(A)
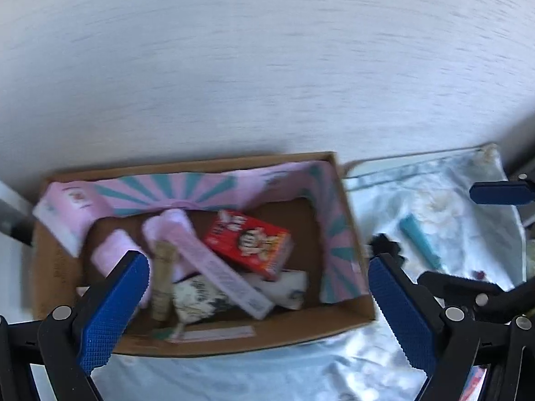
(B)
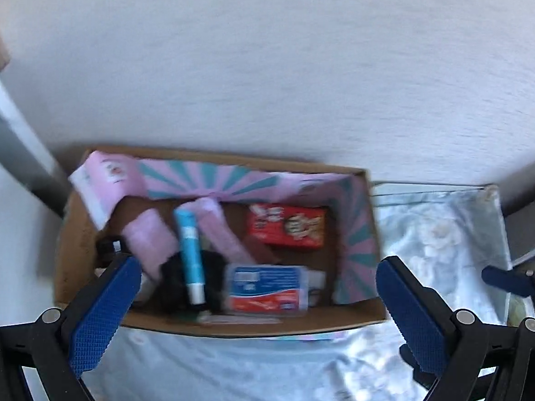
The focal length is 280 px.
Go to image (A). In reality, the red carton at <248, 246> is 0.06 metres wide.
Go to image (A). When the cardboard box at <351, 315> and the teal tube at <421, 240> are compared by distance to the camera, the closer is the cardboard box.
